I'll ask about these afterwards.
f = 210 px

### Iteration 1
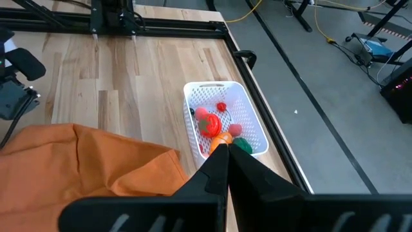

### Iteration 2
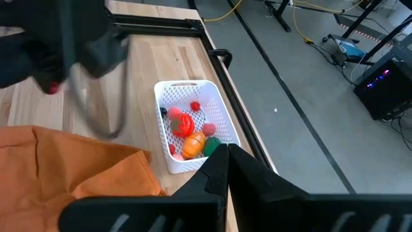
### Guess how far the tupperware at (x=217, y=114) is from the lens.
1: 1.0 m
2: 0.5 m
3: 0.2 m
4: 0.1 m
2: 0.5 m

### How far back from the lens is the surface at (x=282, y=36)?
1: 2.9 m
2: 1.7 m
1: 2.9 m

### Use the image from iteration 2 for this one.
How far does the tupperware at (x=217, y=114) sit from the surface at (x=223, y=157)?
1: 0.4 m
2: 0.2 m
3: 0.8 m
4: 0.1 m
1: 0.4 m

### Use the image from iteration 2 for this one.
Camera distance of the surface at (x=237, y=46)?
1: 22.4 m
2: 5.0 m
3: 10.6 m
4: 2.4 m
4: 2.4 m

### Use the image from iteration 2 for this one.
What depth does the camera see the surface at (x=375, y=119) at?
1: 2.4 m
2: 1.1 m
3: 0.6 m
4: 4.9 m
1: 2.4 m

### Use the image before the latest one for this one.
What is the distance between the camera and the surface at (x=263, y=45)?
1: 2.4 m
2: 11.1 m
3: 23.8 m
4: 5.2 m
1: 2.4 m

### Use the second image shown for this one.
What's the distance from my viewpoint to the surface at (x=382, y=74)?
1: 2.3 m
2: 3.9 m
1: 2.3 m

